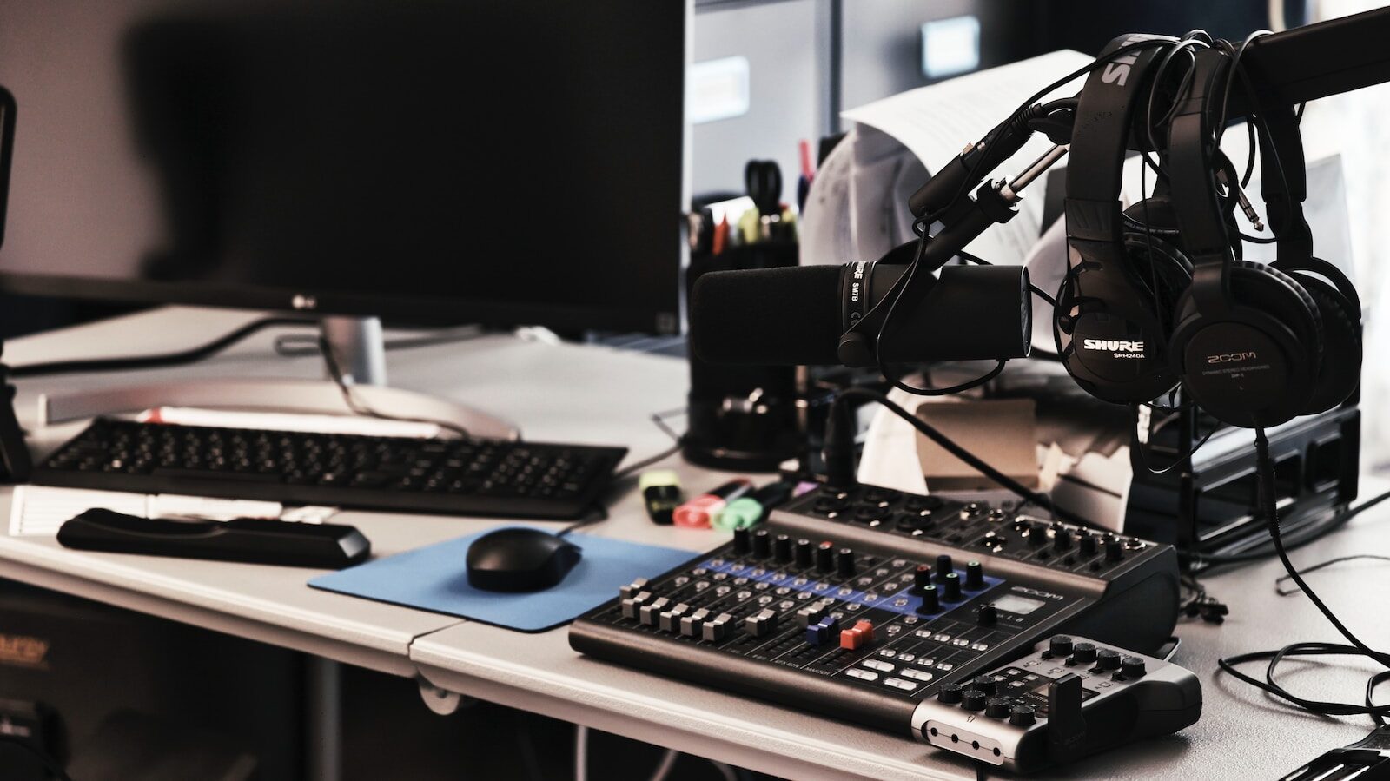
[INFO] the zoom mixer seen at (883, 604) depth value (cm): 127.2
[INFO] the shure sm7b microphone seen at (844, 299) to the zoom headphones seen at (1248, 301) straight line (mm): 209
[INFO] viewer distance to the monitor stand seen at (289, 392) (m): 1.801
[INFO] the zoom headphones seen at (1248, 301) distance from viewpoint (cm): 105.2
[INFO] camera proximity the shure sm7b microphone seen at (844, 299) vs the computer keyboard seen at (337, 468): shure sm7b microphone
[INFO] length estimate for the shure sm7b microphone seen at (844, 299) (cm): 17.7
